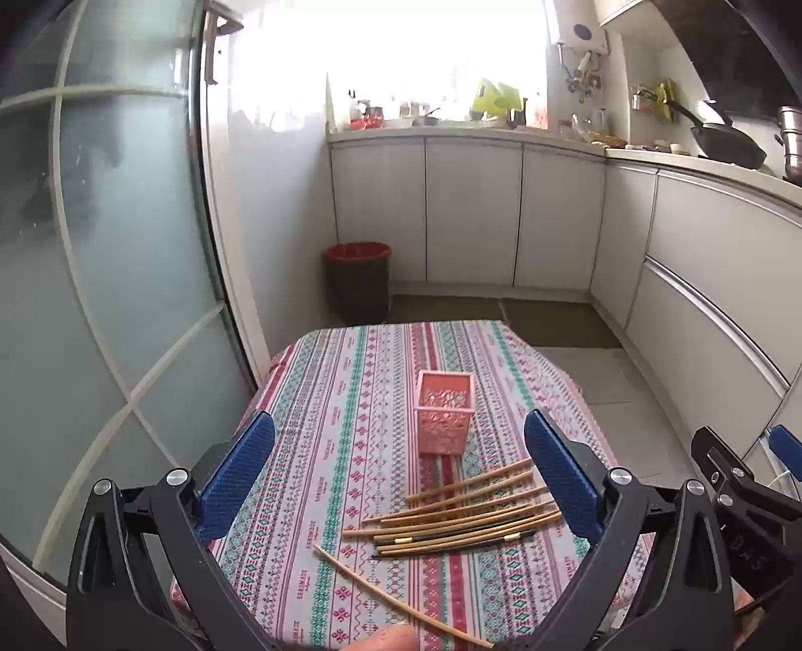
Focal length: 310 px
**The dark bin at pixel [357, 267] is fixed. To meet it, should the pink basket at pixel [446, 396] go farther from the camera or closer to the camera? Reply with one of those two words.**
Farther

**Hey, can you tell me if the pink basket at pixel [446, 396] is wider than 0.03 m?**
Yep

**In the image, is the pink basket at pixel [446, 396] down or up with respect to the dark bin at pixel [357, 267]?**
Down

